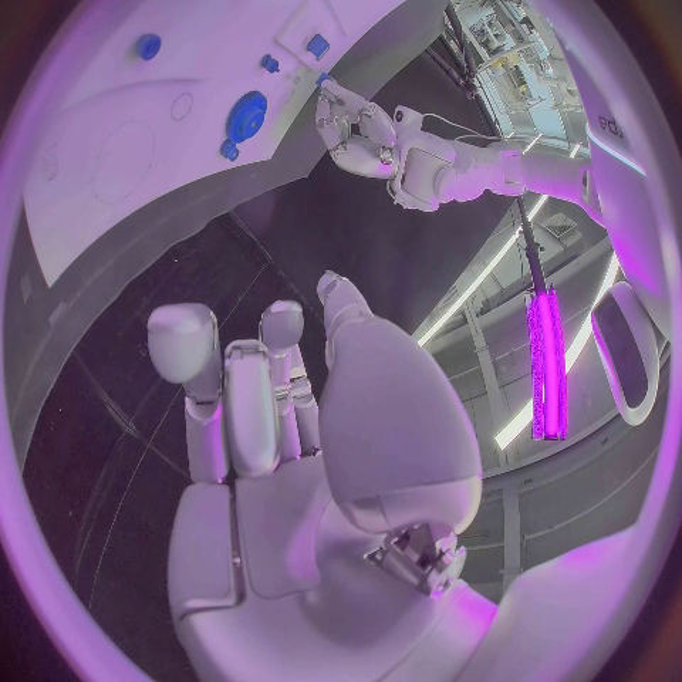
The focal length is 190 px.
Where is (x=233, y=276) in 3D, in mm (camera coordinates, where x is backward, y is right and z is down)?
(-740, -432, -221)

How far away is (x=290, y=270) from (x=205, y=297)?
436mm

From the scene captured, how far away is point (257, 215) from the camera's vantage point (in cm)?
76.5

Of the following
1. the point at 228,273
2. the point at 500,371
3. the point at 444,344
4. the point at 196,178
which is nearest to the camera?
the point at 196,178

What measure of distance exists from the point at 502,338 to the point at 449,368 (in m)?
0.888

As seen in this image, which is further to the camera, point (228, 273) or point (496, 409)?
point (496, 409)

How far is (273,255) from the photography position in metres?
0.886

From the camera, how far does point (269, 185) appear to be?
427mm

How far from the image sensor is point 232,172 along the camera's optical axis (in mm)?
245

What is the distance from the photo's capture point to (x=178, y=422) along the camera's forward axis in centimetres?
58.0

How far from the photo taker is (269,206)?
29.45 inches

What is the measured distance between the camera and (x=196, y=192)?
20.1 centimetres

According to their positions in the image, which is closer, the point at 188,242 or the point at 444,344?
the point at 188,242

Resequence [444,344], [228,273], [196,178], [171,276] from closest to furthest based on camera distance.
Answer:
[196,178]
[171,276]
[228,273]
[444,344]

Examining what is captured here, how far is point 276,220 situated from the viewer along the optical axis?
78.6 centimetres

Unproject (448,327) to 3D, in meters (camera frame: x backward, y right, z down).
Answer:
(-2.848, 1.877, -0.173)

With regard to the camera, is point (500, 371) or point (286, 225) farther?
point (500, 371)

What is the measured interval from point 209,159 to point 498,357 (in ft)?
9.606

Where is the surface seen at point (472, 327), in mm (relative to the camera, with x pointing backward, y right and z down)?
(-2195, 1855, -141)

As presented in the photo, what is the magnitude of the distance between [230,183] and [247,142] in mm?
76

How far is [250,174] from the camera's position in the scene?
11.91 inches

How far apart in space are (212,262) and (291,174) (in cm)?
40.8

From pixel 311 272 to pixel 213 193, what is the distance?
2.310ft
